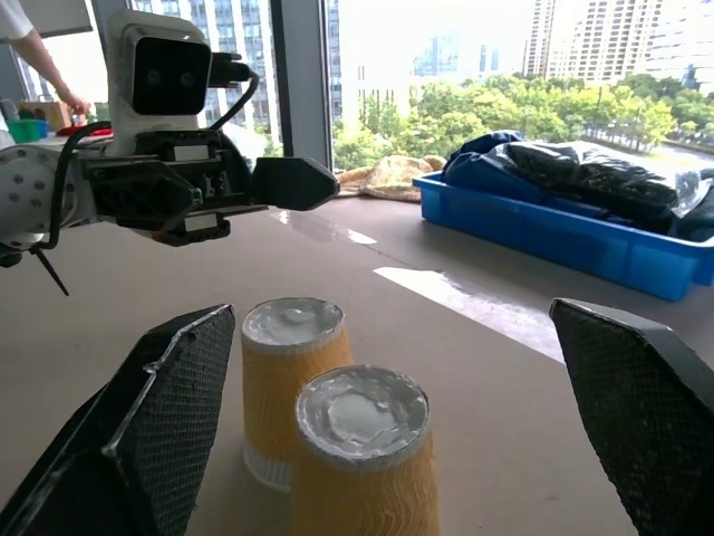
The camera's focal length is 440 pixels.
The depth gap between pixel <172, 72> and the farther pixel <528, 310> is 15.6 cm.
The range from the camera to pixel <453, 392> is 30.2 cm.
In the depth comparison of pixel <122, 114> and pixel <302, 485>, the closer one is pixel <302, 485>.
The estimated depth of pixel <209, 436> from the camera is 8.4 cm.
